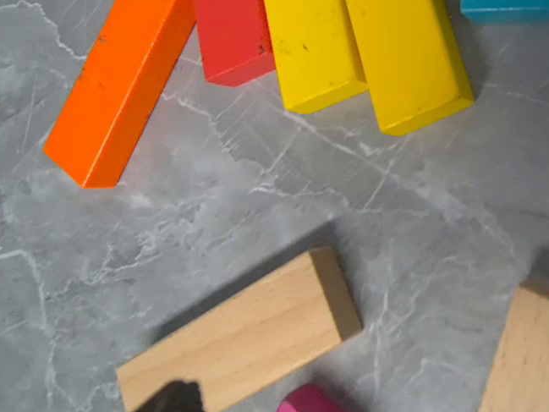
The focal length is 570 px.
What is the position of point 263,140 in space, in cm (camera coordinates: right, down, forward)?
(-0.3, -2.4, 22.6)

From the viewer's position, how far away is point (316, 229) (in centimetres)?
21.1

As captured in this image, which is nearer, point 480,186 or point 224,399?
point 480,186

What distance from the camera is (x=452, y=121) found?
7.08 inches

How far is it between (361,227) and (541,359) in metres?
0.072

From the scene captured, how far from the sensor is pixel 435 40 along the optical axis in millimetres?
169

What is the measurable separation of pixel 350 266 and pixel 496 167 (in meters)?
0.060

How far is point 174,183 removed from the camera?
0.250 metres

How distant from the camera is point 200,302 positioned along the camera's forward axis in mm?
242

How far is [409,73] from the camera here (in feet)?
0.570

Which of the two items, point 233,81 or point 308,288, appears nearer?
point 308,288

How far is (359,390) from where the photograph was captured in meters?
0.202

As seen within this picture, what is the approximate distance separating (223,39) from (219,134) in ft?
0.119

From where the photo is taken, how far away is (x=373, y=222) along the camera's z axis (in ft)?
0.649

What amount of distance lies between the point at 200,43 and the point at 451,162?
0.105 meters

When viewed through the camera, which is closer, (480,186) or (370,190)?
(480,186)

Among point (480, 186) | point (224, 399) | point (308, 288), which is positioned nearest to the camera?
point (480, 186)

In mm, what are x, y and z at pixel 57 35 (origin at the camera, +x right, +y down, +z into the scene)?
(-95, -75, 294)

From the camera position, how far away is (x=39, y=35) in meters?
0.302

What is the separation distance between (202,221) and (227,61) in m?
0.059

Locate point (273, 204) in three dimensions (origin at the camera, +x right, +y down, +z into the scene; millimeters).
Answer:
(1, -1, 222)

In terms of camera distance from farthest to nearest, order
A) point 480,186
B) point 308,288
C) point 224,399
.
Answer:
point 224,399
point 308,288
point 480,186

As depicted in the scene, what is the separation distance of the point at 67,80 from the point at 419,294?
188 mm
